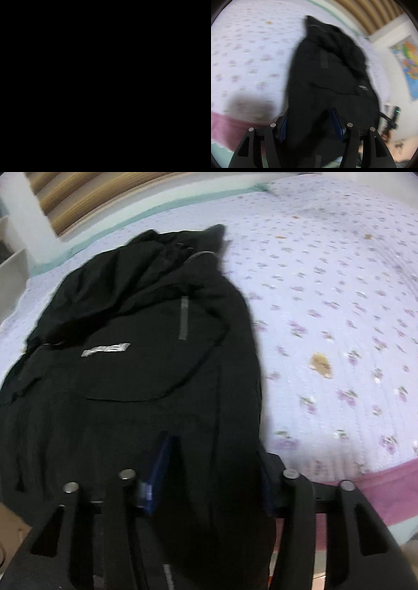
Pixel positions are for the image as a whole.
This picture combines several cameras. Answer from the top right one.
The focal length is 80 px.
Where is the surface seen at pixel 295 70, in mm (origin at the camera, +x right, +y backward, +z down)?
(-34, -152, -36)

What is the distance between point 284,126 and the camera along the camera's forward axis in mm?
81

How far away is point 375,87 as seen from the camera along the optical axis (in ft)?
1.81

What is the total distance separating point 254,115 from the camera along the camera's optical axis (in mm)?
96

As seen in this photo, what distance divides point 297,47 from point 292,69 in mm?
77

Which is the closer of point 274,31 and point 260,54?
point 260,54

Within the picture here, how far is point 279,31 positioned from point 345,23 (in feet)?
3.40

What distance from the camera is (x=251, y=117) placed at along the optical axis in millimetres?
92

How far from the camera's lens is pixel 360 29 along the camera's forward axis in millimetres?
787

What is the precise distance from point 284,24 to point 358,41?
0.99 meters

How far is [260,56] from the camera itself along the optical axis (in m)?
0.13

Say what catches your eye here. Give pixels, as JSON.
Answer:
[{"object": "large black jacket", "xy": [327, 80]}, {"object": "wall map", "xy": [405, 61]}]

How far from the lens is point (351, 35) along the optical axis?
0.72 meters

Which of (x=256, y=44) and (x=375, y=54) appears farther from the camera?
(x=375, y=54)

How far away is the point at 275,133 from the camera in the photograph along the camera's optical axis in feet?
0.21

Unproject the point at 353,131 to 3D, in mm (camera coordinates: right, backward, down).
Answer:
(40, -63, 42)

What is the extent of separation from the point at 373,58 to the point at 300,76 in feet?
3.18

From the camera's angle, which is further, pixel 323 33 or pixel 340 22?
pixel 340 22
